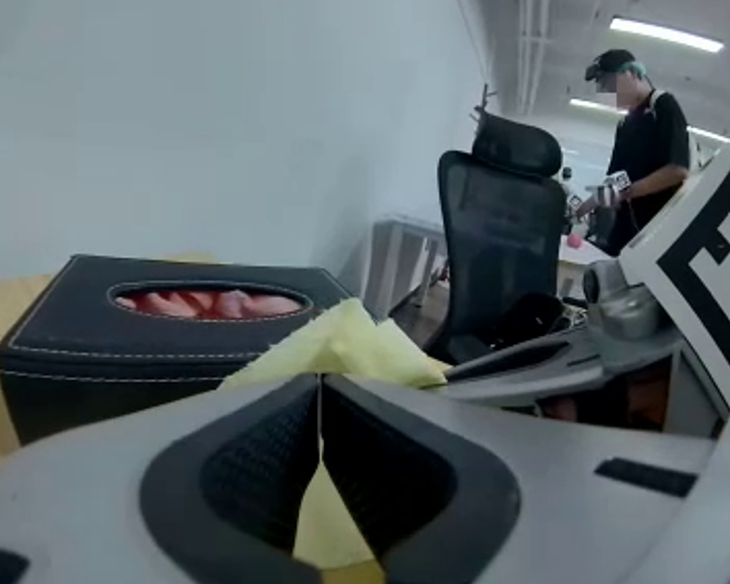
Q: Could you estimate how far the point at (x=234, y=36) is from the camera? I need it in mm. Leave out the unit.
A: 413
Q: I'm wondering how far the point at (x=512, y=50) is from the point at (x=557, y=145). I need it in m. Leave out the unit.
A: 3.165
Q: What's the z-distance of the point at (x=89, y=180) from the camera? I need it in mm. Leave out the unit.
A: 316
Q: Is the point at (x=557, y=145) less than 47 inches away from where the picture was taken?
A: Yes.
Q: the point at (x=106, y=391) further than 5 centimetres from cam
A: Yes.
